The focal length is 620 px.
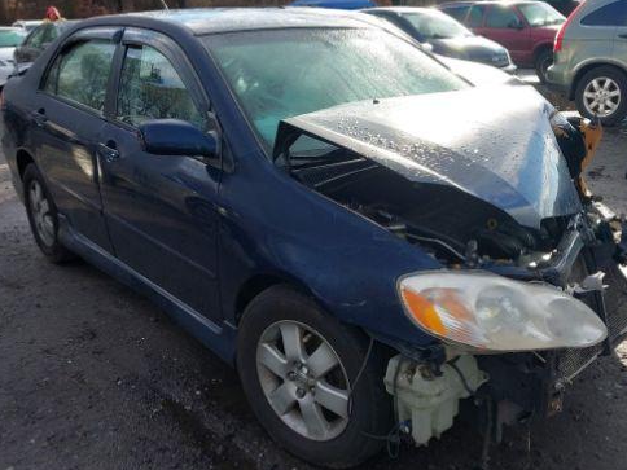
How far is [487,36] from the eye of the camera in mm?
13695

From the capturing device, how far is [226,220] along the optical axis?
257 centimetres

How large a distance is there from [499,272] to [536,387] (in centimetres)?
39

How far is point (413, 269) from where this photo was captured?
203 cm

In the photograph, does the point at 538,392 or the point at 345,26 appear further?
the point at 345,26

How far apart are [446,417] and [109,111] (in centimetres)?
243

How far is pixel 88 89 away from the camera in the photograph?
375 cm

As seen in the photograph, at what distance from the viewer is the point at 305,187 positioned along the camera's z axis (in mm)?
2386

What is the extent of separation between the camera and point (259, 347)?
8.29 feet

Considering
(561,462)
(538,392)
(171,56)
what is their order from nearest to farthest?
(538,392) → (561,462) → (171,56)

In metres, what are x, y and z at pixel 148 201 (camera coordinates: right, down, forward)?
(-0.80, -0.16, 3.08)

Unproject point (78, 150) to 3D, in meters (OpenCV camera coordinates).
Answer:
(-1.35, -0.49, 3.68)

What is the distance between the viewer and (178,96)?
2976 mm

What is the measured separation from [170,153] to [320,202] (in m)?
0.71

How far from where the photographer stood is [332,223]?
222 centimetres

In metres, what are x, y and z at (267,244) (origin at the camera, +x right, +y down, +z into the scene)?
(-0.17, 0.03, 2.38)

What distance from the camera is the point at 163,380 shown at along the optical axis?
3.17 metres

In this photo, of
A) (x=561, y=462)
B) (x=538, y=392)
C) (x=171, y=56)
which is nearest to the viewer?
(x=538, y=392)

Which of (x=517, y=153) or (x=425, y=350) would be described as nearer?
(x=425, y=350)

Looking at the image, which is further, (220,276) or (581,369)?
(220,276)

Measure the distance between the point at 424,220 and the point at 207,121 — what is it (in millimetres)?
1041

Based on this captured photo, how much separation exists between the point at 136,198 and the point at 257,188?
0.97 m

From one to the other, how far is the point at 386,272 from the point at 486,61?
9.48 m
